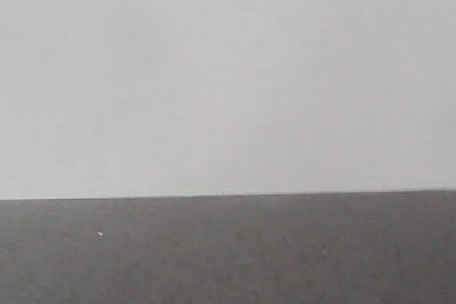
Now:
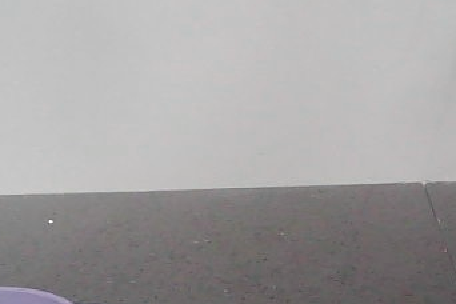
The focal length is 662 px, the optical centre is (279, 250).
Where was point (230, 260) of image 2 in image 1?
[276, 287]
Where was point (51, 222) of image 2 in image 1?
[101, 234]
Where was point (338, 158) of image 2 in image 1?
[380, 164]
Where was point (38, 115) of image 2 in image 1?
[83, 122]
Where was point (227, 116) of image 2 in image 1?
[269, 124]
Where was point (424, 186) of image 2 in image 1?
out of view
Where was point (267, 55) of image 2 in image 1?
[310, 64]
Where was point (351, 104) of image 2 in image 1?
[394, 112]
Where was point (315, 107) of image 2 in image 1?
[358, 115]
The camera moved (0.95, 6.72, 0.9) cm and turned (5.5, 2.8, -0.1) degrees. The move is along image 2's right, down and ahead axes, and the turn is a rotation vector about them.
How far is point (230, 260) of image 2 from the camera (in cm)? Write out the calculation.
Same point in image 1: (276, 287)
Lens distortion: small
Without the rotation = (276, 287) rotated by (-5.5, -2.8, 0.1) degrees = (243, 351)
Disparity in y = 351 - 260 = 91 px
Pixels from centre = 351 - 250 = 101 px
Depth = (focal length * move down - pixels from centre * move ahead) / disparity = (662 * 6.72 - 101 * 0.9) / 91 = (4448.64 - 90.9) / 91 = 4357.74 / 91 = 47.9 cm
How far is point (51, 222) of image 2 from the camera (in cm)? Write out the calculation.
Same point in image 1: (101, 234)
Lens distortion: small
Without the rotation = (101, 234) rotated by (-5.5, -2.8, 0.1) degrees = (65, 298)
Disparity in y = 298 - 222 = 76 px
Pixels from centre = 298 - 250 = 48 px
Depth = (focal length * move down - pixels from centre * move ahead) / disparity = (662 * 6.72 - 48 * 0.9) / 76 = (4448.64 - 43.2) / 76 = 4405.44 / 76 = 58.0 cm
